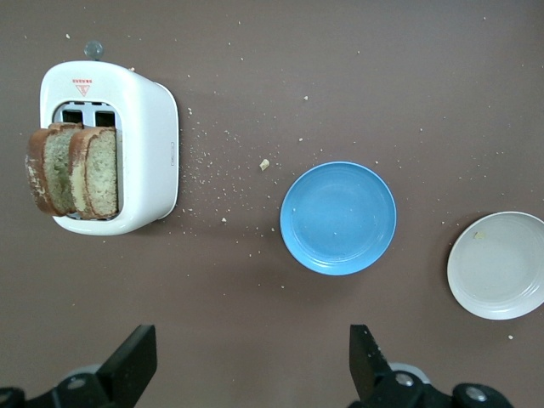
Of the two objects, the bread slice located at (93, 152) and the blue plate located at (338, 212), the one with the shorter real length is the bread slice.
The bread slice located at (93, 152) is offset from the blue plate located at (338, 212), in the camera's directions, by 31 cm to the left, 7 cm up and 21 cm back.
